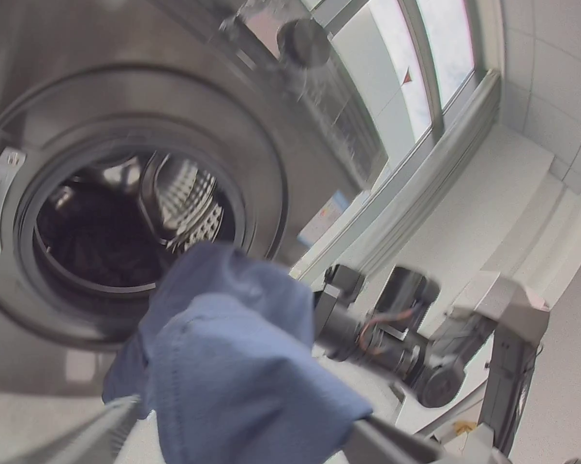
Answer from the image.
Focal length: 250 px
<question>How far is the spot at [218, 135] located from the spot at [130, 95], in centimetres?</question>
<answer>10.5</answer>
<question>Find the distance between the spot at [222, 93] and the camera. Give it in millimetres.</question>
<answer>243</answer>
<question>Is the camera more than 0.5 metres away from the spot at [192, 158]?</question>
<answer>No</answer>
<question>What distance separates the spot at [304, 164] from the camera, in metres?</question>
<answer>0.361</answer>
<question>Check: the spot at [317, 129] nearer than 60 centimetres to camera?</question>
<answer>Yes</answer>
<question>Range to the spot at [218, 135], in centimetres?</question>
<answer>27.3</answer>
